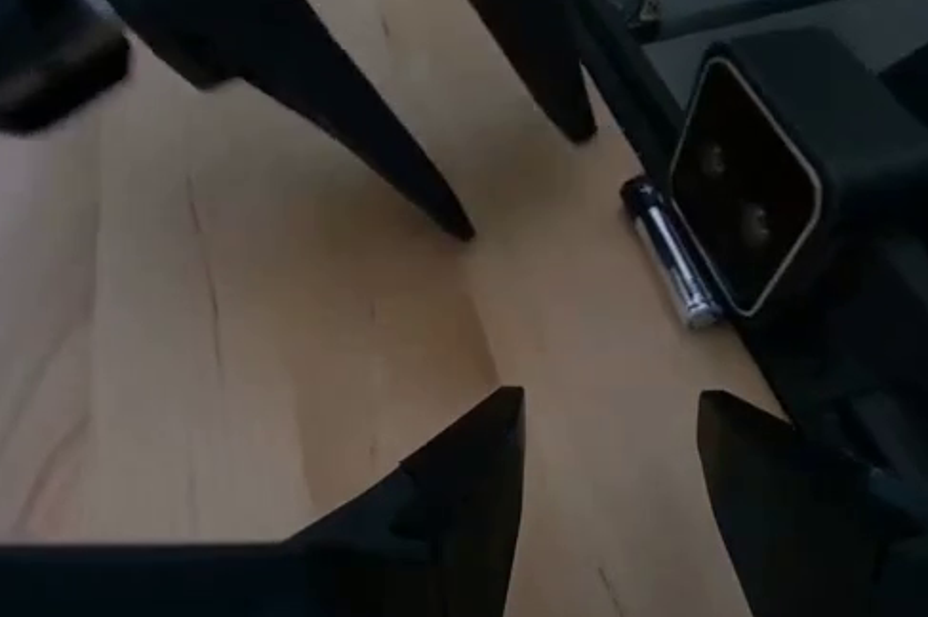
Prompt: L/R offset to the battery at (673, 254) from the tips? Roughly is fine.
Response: 2 centimetres to the right

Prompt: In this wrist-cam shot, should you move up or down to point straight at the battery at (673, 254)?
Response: up

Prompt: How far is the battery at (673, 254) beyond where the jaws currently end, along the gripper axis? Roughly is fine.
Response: 5 centimetres

